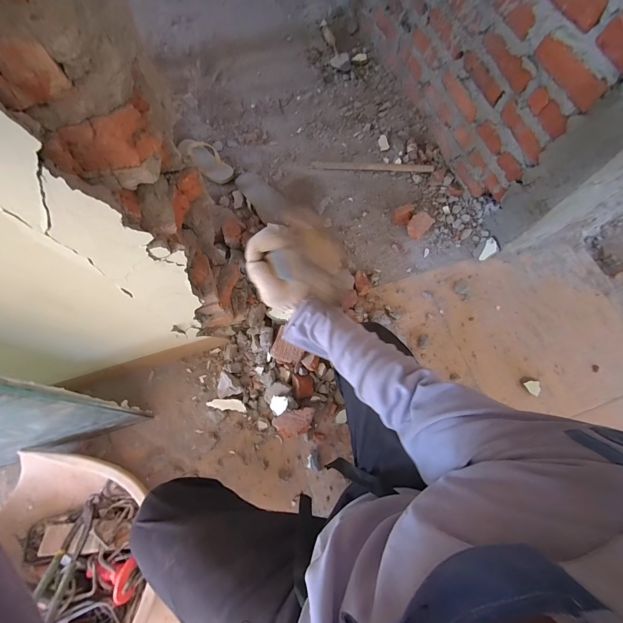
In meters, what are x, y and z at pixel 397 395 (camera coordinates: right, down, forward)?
(0.110, 0.107, 0.374)

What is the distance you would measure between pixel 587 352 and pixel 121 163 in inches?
42.64

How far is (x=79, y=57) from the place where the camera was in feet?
0.656

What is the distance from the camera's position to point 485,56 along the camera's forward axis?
2.460 ft

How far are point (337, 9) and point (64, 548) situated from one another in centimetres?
205.0

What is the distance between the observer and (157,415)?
736 millimetres

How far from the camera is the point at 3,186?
0.767 ft

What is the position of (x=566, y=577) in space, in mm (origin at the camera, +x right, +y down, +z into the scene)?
(125, 130, 142)

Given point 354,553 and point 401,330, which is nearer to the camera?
point 354,553

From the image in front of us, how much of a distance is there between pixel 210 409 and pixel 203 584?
37.4cm

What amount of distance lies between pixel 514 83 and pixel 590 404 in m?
0.824

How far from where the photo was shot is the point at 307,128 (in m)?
1.094

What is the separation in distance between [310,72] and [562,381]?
1.402 m

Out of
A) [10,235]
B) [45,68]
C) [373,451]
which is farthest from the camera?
[373,451]

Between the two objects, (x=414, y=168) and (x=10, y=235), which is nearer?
(x=10, y=235)

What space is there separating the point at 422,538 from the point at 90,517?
0.717m

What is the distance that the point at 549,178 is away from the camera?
69.2 centimetres

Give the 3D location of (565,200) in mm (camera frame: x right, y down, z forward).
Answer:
(605, -264, 694)

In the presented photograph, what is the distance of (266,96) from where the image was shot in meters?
1.143

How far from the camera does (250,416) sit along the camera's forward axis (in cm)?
73.4

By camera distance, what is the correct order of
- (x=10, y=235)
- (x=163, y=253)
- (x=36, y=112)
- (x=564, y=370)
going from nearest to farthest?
(x=36, y=112), (x=10, y=235), (x=163, y=253), (x=564, y=370)

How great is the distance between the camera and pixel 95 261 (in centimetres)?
33.9

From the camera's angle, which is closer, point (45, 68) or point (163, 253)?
point (45, 68)
